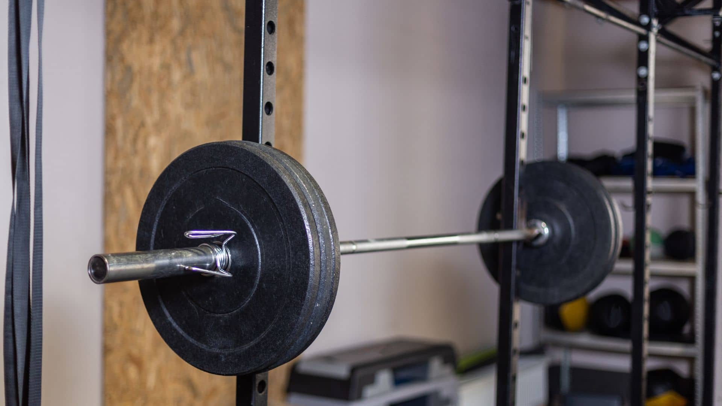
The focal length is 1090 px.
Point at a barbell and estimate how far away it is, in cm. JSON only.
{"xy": [304, 249], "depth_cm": 216.2}
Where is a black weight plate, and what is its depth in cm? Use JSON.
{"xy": [255, 267], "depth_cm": 222.9}
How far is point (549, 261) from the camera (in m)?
3.27
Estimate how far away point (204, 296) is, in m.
2.30
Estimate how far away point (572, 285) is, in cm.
325.2
